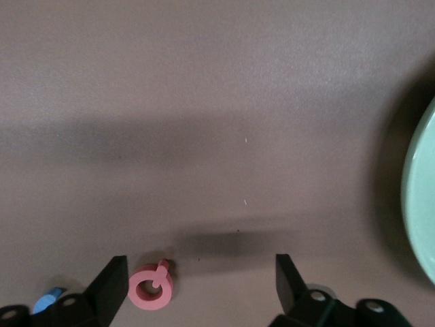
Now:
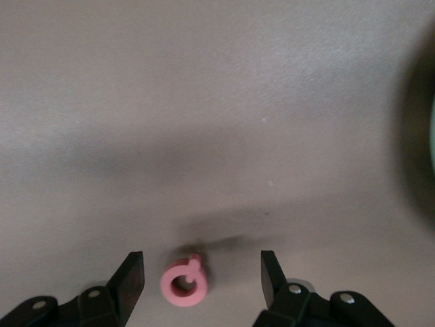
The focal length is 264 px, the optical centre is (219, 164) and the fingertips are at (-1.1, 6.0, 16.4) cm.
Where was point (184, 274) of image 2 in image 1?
[151, 279]
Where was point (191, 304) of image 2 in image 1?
[154, 309]
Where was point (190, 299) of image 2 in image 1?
[154, 303]
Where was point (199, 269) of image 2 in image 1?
[166, 276]
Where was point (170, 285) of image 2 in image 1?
[137, 287]
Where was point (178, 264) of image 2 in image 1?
[146, 269]
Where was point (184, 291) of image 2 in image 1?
[149, 295]
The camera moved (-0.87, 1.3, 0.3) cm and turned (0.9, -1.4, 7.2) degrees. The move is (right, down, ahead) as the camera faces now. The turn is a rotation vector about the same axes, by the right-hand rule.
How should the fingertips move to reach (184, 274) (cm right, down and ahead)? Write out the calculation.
In image 1: (151, 279)
Lens distortion: small
Without the rotation = (151, 279) rotated by (-0.9, 1.4, -7.2) degrees = (173, 291)
Shift in y = 291 - 274 = 17 px
Pixels from centre = 291 - 164 = 127 px
Depth = (focal length * move down - pixels from centre * move ahead) / shift = (264 * 1.3 - 127 * 0.3) / 17 = (343.2 - 38.1) / 17 = 305.1 / 17 = 17.9 cm
Right of the camera = (x - centre x) * depth / focal length = (184 - 219) * 17.9 / 264 = -2.4 cm
Down from the camera = (y - centre y) * depth / focal length = (274 - 164) * 17.9 / 264 = 7.5 cm
Offset = (right, down, depth) - fingertips = (-2.4, 7.5, 17.9) - (-1.1, 6.0, 16.4) = (-1.3, 1.5, 1.5) cm
Is that point where the fingertips would close? maybe
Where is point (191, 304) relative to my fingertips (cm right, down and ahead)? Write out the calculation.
In image 1: (154, 309)
Lens distortion: small
Without the rotation = (154, 309) rotated by (-0.9, 1.4, -7.2) degrees = (179, 320)
Shift in y = 320 - 304 = 16 px
Pixels from centre = 320 - 164 = 156 px
Depth = (focal length * move down - pixels from centre * move ahead) / shift = (264 * 1.3 - 156 * 0.3) / 16 = (343.2 - 46.8) / 16 = 296.4 / 16 = 18.5 cm
Right of the camera = (x - centre x) * depth / focal length = (191 - 219) * 18.5 / 264 = -2.0 cm
Down from the camera = (y - centre y) * depth / focal length = (304 - 164) * 18.5 / 264 = 9.8 cm
Offset = (right, down, depth) - fingertips = (-2.0, 9.8, 18.5) - (-1.1, 6.0, 16.4) = (-0.9, 3.8, 2.1) cm
Is that point where the fingertips would close? no
